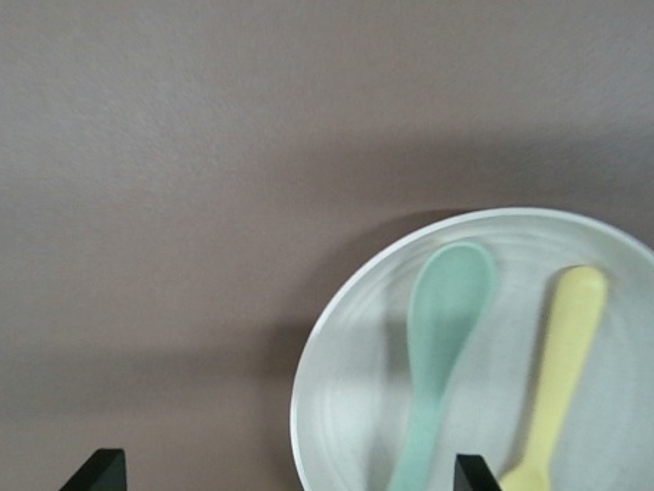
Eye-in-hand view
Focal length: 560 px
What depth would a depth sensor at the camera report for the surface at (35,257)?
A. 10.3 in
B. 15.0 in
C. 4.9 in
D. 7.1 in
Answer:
A. 10.3 in
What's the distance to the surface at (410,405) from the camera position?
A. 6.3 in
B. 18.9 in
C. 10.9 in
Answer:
C. 10.9 in
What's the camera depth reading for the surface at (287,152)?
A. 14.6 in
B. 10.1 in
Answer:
B. 10.1 in
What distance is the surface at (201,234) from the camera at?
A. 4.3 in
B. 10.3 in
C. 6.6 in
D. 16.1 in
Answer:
B. 10.3 in
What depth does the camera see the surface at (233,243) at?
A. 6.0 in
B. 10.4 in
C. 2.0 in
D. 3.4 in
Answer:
B. 10.4 in
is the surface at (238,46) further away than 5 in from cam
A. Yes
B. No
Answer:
A. Yes
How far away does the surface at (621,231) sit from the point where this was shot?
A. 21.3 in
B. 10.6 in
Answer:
B. 10.6 in
